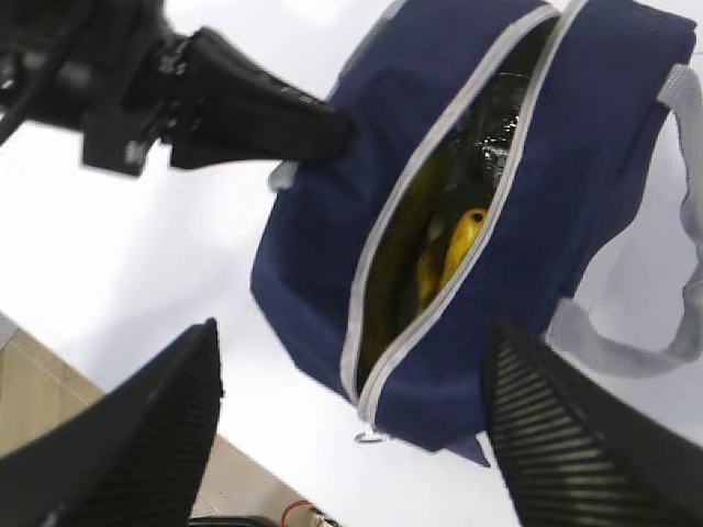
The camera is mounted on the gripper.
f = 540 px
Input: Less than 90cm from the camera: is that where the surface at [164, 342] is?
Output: Yes
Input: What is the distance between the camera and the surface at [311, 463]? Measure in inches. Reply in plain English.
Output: The camera is separated from the surface at [311, 463] by 15.3in.
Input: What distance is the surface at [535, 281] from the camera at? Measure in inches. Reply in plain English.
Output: The camera sees the surface at [535, 281] at a depth of 8.7in.
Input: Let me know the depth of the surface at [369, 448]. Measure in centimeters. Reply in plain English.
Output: The surface at [369, 448] appears at a camera distance of 38.6cm.
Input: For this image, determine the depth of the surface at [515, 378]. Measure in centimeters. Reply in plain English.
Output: The surface at [515, 378] is at a depth of 10.0cm.
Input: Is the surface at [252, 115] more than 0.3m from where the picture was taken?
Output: No
